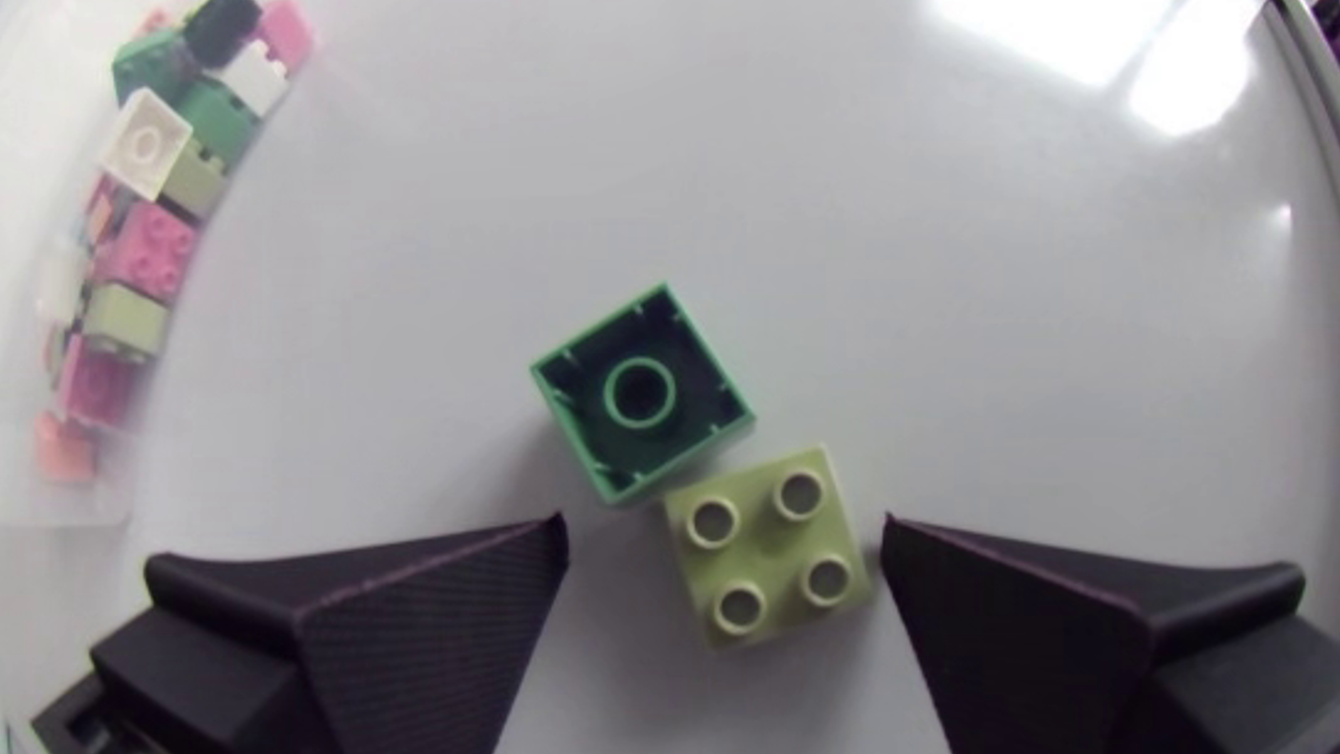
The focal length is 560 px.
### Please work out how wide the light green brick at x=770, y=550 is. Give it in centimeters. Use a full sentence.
The estimated width of the light green brick at x=770, y=550 is 3.1 cm.

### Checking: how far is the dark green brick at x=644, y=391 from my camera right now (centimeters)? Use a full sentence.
The z-distance from the camera to the dark green brick at x=644, y=391 is 10.8 cm.

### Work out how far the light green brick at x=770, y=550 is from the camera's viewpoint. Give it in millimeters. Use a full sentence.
Measured from the camera, the light green brick at x=770, y=550 is 96 mm away.

